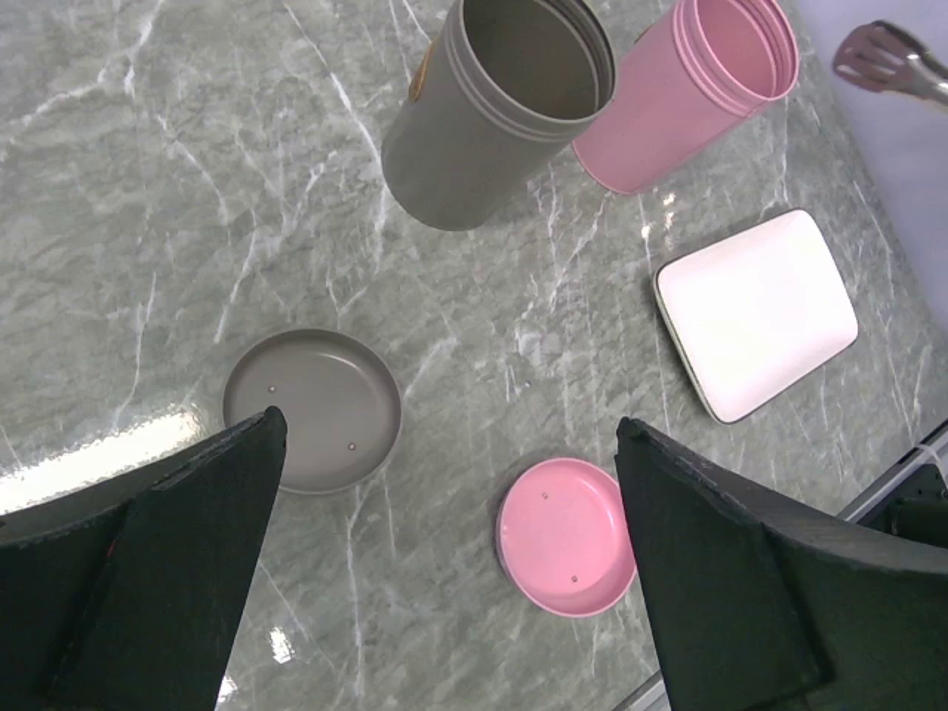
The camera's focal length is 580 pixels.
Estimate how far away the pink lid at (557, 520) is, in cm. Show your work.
Physical span ≈ 11.3 cm
Edges: (545, 459), (578, 616)
Span in pixels = √((578 - 545)² + (616 - 459)²) = 160 px
Distance from the camera = focal length · physical span / span in pixels = 580 · 11.3 / 160 = 41.0 cm
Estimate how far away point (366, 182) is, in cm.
44.0
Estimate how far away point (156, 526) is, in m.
0.09
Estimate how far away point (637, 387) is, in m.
0.51
